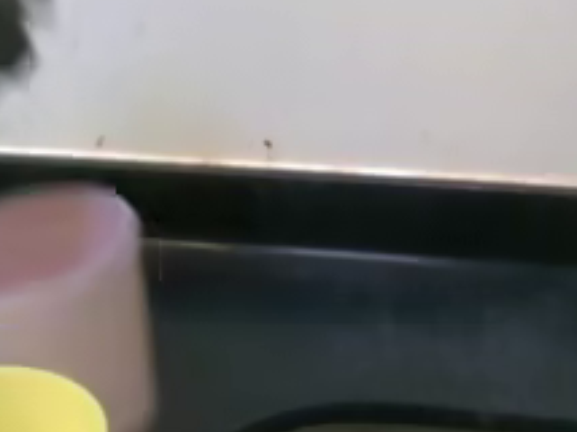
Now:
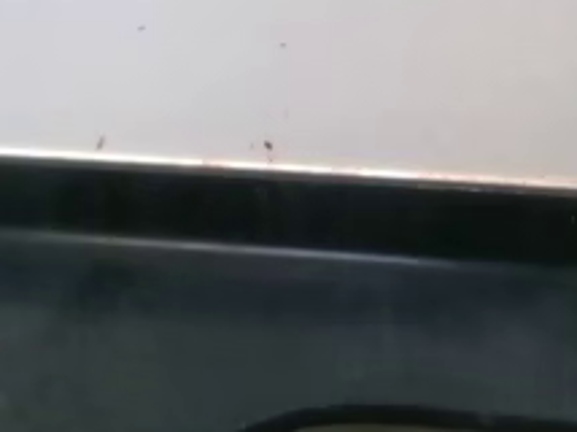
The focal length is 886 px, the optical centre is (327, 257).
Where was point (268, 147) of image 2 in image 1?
[268, 145]
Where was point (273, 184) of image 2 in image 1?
[273, 183]
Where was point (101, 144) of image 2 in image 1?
[101, 143]
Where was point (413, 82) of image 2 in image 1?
[413, 81]
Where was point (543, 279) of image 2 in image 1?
[543, 278]
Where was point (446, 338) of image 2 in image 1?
[446, 337]
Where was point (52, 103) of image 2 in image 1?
[51, 102]
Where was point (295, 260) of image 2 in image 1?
[294, 259]
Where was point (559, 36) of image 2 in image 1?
[559, 35]
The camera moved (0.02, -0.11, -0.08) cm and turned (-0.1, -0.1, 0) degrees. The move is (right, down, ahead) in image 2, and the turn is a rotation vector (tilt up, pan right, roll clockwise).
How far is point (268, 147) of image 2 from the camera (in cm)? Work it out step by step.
In image 1: (268, 145)
Lens distortion: small
Without the rotation = (268, 145) rotated by (0.1, 0.1, 0) degrees = (270, 143)
Disparity in y = 143 - 147 = -4 px, too small to triangulate
Estimated depth ≈ 51.9 cm
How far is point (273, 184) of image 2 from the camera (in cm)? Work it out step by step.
In image 1: (273, 183)
Lens distortion: small
Without the rotation = (273, 183) rotated by (0.1, 0.1, 0) degrees = (275, 181)
Disparity in y = 181 - 184 = -3 px, too small to triangulate
Estimated depth ≈ 51.0 cm
